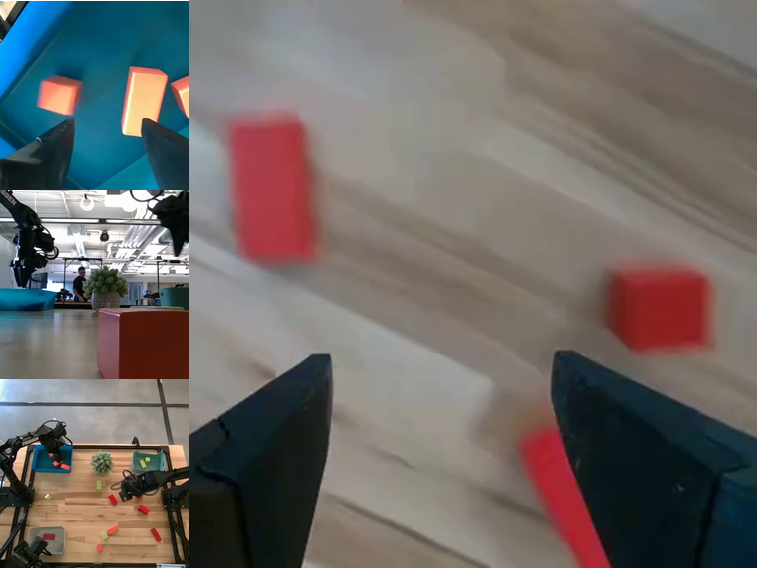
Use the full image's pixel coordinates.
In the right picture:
### Which direction, up or down in its own view, must the hand go to point right at the red bar at (271, 186)?
up

### What is the depth gap between the gripper fingertips and the red cube at (660, 308), along the approach direction only, in centimeters?
roughly 8.3 cm

### Looking at the image, how far left or right of the fingertips is the red bar at (271, 186), in centimeters?
6.6 cm left

### To center the gripper on the red cube at (660, 308), go left or right?
right

### Distance from the jaw tips to the red bar at (271, 186) along the approach axis, in centimeters?
roughly 12.5 cm

